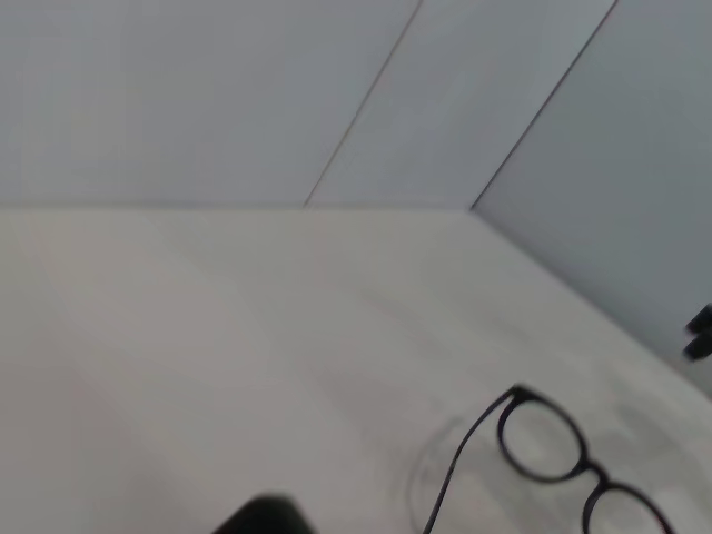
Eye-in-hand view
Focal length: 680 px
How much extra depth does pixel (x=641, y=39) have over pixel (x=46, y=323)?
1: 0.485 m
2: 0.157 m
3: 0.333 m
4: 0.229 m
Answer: 1: 0.485 m
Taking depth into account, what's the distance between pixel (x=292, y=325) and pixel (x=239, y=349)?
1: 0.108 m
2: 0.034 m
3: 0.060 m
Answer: 3: 0.060 m
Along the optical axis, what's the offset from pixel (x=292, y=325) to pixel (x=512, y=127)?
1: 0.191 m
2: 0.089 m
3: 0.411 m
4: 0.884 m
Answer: 3: 0.411 m
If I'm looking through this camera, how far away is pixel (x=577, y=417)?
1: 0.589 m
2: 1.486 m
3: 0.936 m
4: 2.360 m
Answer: 1: 0.589 m
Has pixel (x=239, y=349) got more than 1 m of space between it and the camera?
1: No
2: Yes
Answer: 1: No
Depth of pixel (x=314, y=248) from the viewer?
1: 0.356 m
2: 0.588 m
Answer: 2: 0.588 m
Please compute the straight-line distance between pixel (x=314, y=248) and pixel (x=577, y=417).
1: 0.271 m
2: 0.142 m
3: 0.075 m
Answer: 1: 0.271 m
